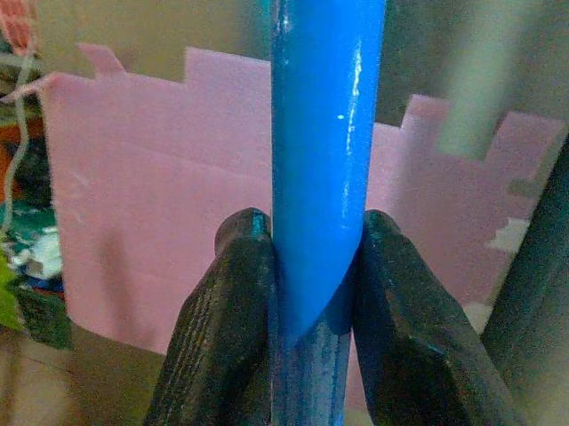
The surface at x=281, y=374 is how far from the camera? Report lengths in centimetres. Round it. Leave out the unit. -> 9
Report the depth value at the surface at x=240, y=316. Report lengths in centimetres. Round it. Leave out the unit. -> 6
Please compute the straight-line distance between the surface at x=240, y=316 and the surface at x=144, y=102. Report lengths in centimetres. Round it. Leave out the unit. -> 38
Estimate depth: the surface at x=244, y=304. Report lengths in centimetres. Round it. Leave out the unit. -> 6
